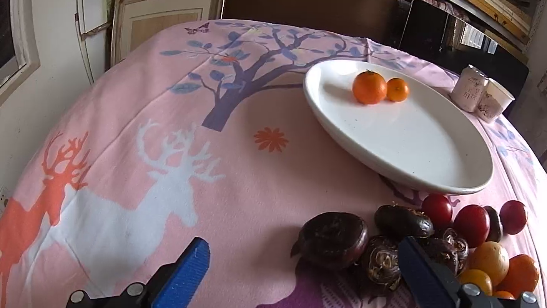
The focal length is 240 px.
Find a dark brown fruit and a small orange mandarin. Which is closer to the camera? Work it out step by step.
Dark brown fruit: pixel (332, 240), depth ≈ 13.6 cm
Small orange mandarin: pixel (398, 91), depth ≈ 29.9 cm
Compare the depths: 13.6 < 29.9
Answer: dark brown fruit
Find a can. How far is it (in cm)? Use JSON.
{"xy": [469, 89], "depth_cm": 36.6}
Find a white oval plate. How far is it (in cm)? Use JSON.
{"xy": [420, 141], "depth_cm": 26.3}
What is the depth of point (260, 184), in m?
0.188
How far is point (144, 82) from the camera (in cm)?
24.6
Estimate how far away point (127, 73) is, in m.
0.253
